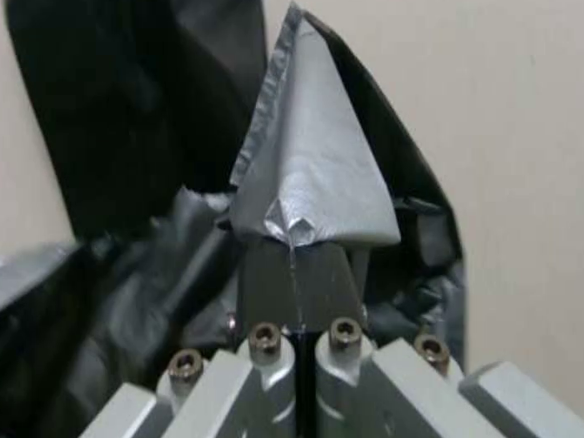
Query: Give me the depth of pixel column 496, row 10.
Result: Approx. 36.8 cm
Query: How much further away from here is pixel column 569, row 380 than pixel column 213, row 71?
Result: Approx. 8.8 cm
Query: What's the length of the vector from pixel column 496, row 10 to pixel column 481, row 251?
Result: Approx. 17.1 cm
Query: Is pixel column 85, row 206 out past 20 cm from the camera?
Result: Yes
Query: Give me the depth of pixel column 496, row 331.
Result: Approx. 44.2 cm
